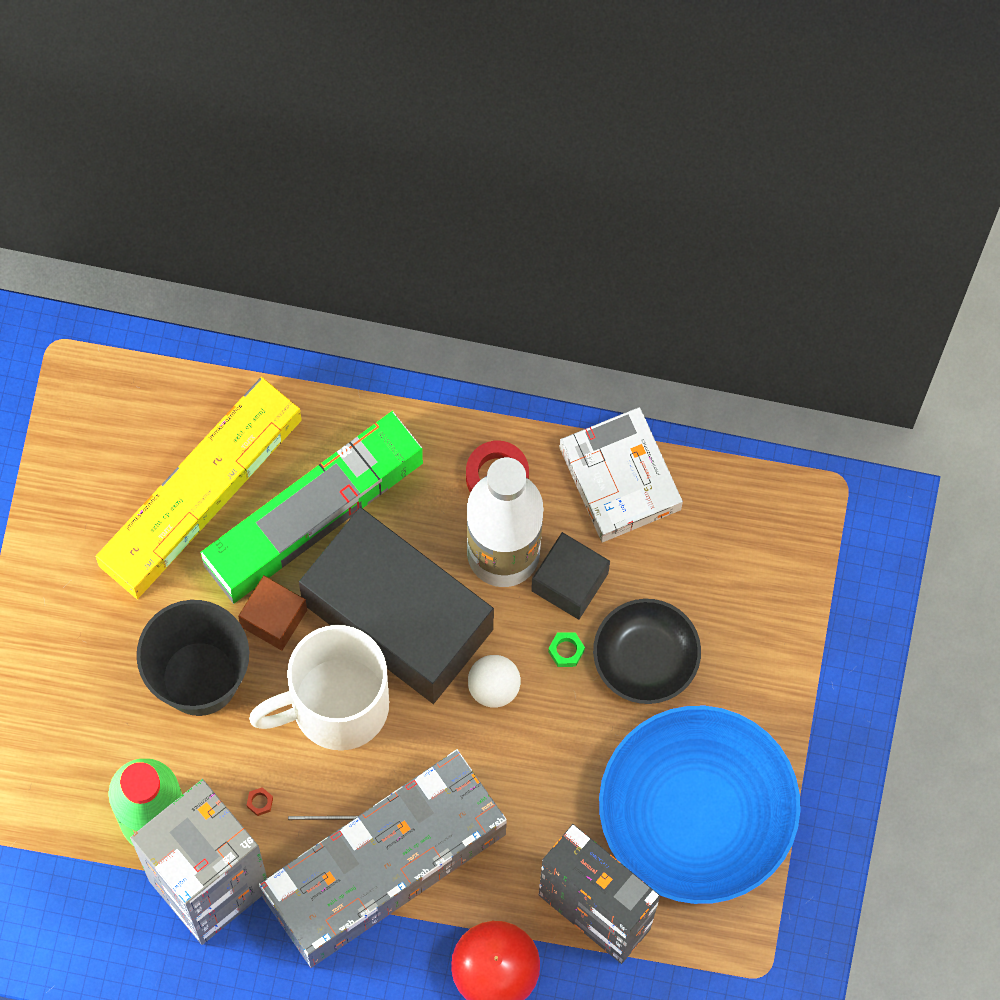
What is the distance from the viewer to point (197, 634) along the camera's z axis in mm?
3243

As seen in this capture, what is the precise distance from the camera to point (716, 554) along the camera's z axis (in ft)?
10.79

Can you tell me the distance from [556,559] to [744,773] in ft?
0.75

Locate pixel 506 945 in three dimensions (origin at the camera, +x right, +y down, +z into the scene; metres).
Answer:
(0.005, 0.349, 3.138)

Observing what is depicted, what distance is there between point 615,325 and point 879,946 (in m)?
0.66

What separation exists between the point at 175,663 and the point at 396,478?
0.24 metres

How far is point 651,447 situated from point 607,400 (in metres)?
0.78

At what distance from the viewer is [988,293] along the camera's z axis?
13.431ft

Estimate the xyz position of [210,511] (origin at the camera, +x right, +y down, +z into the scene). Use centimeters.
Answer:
(-23.7, 0.9, 327.0)

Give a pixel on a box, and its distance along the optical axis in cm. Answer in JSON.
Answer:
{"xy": [201, 861], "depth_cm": 301.7}

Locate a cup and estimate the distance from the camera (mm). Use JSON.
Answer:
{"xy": [193, 656], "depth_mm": 3257}

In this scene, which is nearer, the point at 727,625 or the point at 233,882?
the point at 233,882

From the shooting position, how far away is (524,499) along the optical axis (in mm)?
3106

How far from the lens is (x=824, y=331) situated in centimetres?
381.5

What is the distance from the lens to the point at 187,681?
325.2cm

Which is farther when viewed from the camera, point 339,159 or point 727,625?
point 339,159

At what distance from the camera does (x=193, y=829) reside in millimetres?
3023

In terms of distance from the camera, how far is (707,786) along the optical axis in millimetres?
3233

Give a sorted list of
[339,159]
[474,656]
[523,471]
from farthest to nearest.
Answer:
[339,159], [474,656], [523,471]
